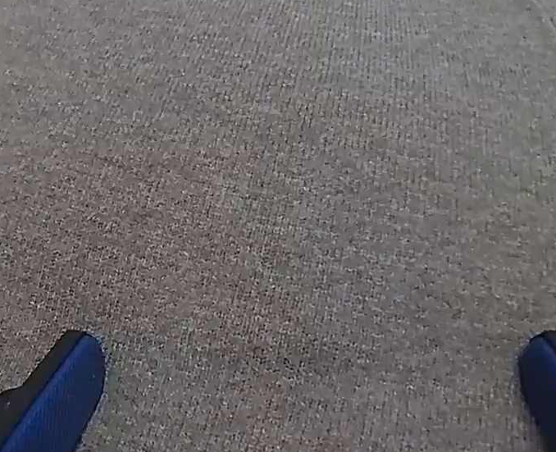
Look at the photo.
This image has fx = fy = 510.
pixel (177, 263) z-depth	10.1 centimeters
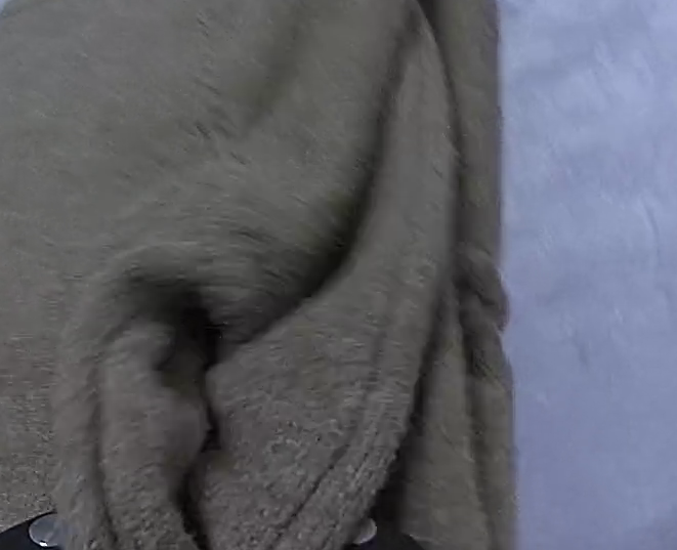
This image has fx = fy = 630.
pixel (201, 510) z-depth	8.1 centimeters
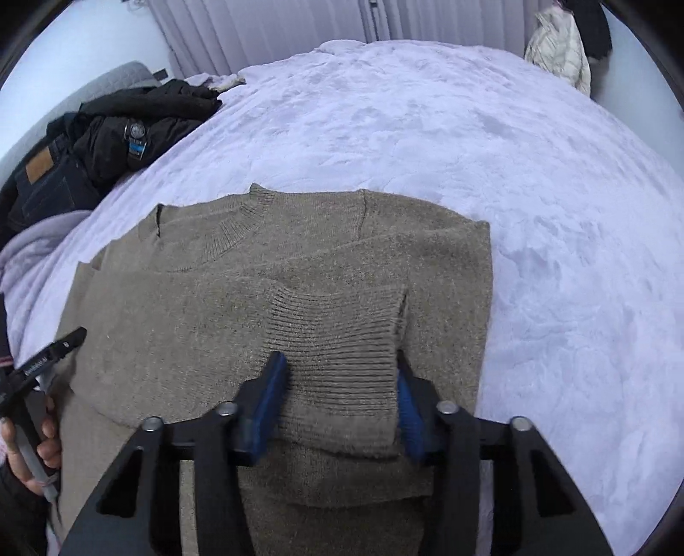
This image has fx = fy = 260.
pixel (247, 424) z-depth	6.8 centimeters
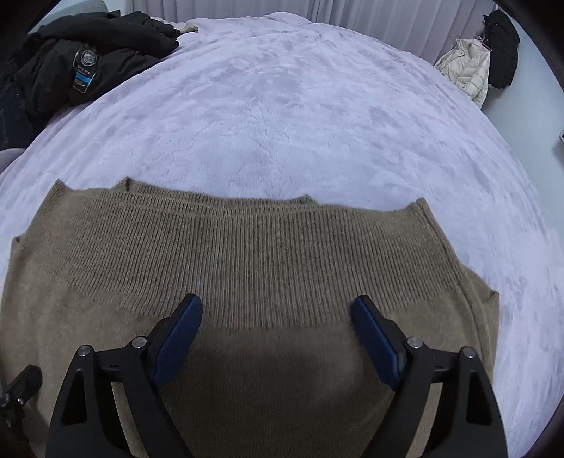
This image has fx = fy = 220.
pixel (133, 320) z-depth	9.1 centimeters
